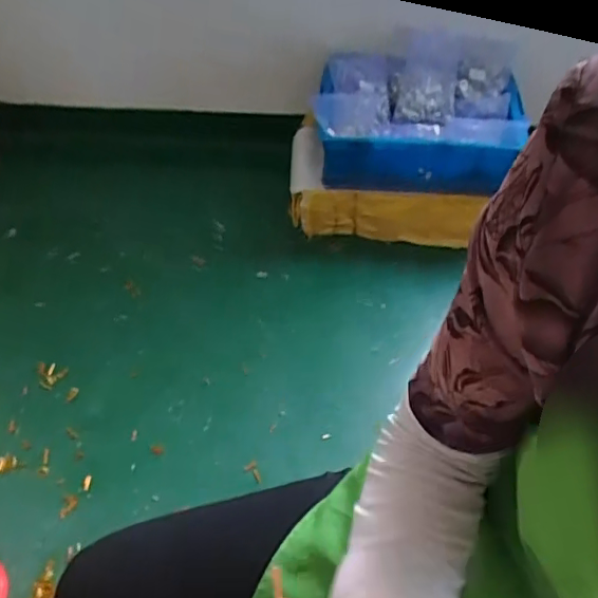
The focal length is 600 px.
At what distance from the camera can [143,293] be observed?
161.5 centimetres

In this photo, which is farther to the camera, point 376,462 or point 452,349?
point 376,462

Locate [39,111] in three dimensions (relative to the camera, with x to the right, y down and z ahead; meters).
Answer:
(-0.810, -0.586, 1.864)

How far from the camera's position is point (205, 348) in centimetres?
142.2

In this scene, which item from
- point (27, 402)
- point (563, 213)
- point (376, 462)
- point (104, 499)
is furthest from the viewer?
point (27, 402)

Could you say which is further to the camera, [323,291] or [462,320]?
[323,291]

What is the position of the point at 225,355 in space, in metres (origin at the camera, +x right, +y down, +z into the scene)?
(-0.177, 0.136, 1.439)

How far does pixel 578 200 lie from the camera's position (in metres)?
0.251

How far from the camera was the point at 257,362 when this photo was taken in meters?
1.450

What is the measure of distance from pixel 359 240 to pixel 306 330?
1.127ft

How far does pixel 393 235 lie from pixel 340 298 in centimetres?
29.2

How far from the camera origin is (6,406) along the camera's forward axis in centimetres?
132.8

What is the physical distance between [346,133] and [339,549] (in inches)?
48.75

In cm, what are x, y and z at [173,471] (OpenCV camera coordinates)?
(-26.3, 36.2, 125.2)

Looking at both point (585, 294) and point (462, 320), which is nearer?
point (585, 294)

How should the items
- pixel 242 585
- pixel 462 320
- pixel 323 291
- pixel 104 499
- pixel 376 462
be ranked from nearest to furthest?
pixel 462 320 < pixel 376 462 < pixel 242 585 < pixel 104 499 < pixel 323 291

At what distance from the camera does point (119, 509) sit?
121.4 centimetres

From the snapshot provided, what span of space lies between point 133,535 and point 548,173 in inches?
20.80

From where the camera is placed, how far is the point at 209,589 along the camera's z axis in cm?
60.5

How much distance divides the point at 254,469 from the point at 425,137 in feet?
3.091

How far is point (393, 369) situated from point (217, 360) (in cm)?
42.2

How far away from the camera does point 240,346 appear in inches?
57.75

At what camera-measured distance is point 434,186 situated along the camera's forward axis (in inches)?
61.82
